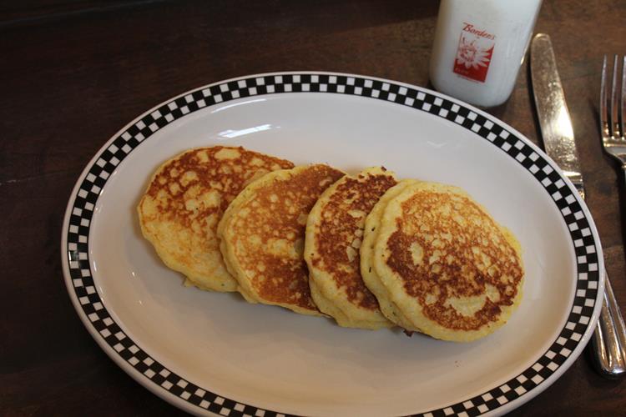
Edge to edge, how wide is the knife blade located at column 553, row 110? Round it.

approx. 2 cm

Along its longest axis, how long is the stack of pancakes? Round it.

approx. 21 cm

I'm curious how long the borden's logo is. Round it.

approx. 3 cm

